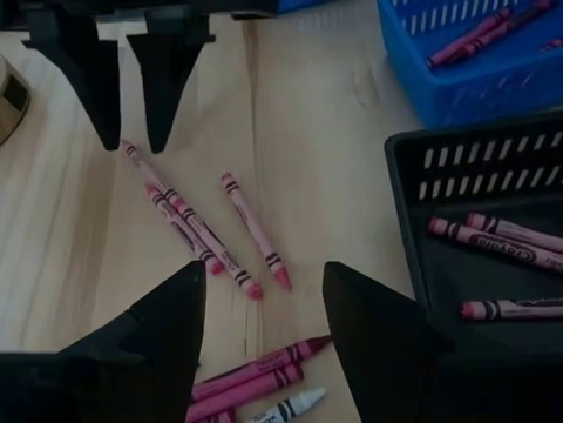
Q: Viewed in portrait after an anticlockwise quarter-turn, does the black tray at (513, 241) lie toward the top or bottom?
A: top
Q: If you covered the right half of this photo with your hand, would most of the black tray at (513, 241) still be visible?
A: no
